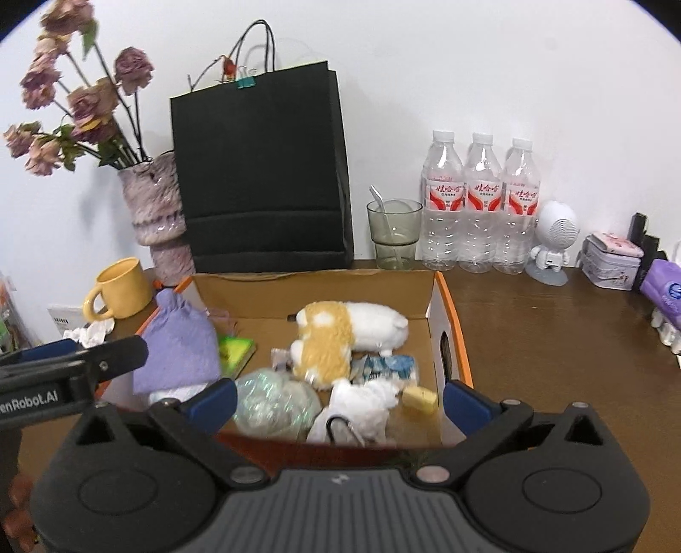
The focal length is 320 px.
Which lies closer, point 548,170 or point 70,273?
point 548,170

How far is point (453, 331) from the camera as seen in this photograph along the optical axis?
0.894 feet

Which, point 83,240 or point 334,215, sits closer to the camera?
point 334,215

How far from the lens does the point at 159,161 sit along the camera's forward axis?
1.346ft

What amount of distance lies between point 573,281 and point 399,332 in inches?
14.85

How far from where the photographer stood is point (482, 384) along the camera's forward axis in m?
0.303

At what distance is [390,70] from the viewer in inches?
14.92

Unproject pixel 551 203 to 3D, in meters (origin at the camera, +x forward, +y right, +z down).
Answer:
(0.417, 0.344, -0.169)

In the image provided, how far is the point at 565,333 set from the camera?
13.77 inches

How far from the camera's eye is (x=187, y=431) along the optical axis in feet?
0.224

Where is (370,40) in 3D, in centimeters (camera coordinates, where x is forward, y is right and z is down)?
(35.3, 4.3, -40.2)

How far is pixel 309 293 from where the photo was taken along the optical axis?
1.291ft

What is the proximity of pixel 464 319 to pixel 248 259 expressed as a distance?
32.5 cm

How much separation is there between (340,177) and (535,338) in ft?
1.089

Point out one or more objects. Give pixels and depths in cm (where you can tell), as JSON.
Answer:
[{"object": "water bottles", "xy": [481, 204]}, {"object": "orange-rimmed cardboard box", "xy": [451, 323], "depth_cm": 28.3}]

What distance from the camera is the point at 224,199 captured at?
423 millimetres

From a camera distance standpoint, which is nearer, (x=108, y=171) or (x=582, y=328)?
(x=582, y=328)

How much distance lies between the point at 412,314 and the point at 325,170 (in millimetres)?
213
